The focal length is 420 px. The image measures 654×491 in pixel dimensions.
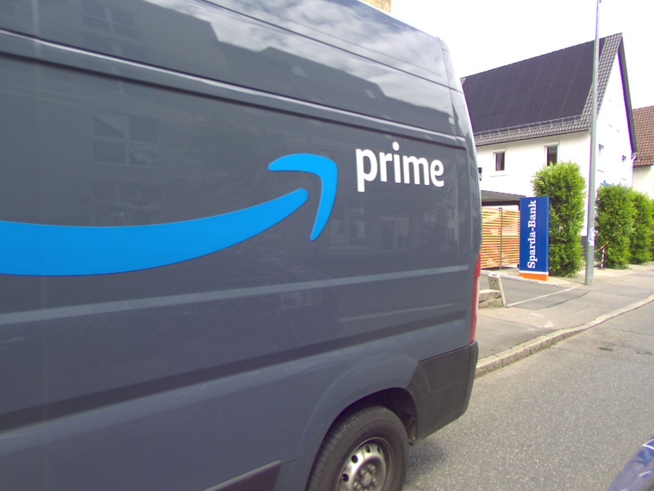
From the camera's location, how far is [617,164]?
86.2 feet

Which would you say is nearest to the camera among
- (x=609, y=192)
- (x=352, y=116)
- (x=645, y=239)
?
(x=352, y=116)

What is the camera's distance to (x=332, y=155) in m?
1.84

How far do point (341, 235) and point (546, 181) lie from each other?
14.3 meters

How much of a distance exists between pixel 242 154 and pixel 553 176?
1460 centimetres

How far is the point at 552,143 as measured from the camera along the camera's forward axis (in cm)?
2438

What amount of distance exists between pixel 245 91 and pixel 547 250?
1342cm

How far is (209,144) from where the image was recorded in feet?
4.51

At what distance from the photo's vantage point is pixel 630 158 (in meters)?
28.3

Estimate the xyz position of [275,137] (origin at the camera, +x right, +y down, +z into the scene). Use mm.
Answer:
(-193, -388, 1560)

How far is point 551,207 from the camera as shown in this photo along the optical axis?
1401 centimetres

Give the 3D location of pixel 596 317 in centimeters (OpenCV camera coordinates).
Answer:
(499, 129, 796)

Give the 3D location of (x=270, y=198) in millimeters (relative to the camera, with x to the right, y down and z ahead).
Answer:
(-230, -181, 1677)

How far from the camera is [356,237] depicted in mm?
1851

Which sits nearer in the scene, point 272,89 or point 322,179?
point 272,89

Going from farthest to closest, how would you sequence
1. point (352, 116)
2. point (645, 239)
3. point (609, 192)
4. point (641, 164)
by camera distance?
point (641, 164) → point (645, 239) → point (609, 192) → point (352, 116)

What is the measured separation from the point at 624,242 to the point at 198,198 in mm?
21730

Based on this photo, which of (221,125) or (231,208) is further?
(231,208)

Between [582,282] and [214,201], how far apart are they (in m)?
13.8

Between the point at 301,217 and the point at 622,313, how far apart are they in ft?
30.6

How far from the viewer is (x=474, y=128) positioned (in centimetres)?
255

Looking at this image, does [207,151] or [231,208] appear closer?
[207,151]

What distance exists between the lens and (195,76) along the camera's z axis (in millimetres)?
1354
